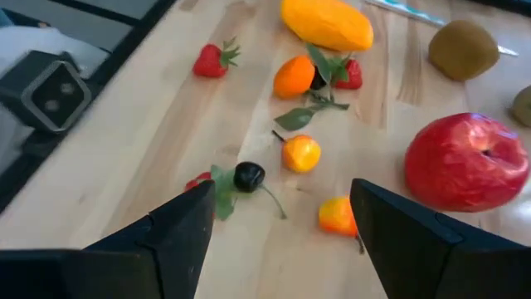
### Tool tip moves 40mm along its heading. Still short of the red tomato-like fruit @ (467,163) afterwards?
yes

### Tool tip moves 400mm along its heading. Still short of the leafy strawberry @ (214,59) afterwards?
no

### In which lateral direction, left or right, does the red tomato-like fruit @ (467,163) sit relative to the gripper?
Right, as far as I can tell.

### sideways offset the leafy strawberry @ (214,59) vs gripper
It's 58mm to the left.

